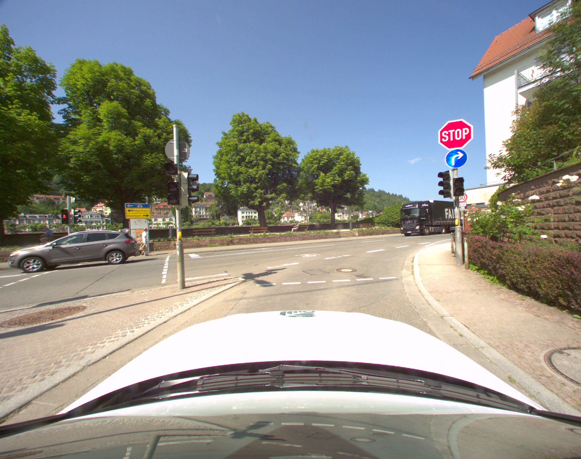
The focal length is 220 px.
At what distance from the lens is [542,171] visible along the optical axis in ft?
20.0

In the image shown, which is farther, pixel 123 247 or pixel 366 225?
pixel 366 225

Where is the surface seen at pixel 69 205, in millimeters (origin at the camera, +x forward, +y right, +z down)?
(12480, -12899, -1271)

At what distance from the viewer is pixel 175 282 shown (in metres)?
6.41

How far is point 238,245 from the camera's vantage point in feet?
63.5

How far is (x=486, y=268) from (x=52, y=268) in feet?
51.7

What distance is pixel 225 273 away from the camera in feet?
24.8

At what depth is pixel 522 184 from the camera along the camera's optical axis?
6.62 meters

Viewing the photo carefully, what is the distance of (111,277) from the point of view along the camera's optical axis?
7.29 m

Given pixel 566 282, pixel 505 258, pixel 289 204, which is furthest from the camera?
pixel 289 204

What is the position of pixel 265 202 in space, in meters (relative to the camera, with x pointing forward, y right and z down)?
(28.45, -3.74, -3.31)

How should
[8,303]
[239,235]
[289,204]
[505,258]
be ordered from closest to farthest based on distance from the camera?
1. [505,258]
2. [8,303]
3. [239,235]
4. [289,204]

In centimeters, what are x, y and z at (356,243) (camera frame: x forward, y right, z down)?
(1669, 479, 118)

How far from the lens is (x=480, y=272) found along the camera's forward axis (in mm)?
5553

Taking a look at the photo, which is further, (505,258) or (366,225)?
(366,225)

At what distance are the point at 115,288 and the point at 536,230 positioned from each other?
11.6m

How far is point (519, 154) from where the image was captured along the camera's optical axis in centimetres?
645

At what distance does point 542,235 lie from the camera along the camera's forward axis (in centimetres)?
528

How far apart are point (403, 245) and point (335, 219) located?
20614mm

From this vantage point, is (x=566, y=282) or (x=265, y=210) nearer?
(x=566, y=282)

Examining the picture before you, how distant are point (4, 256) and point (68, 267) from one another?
228 inches

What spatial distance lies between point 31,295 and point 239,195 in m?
19.8

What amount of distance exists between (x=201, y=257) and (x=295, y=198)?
1719cm
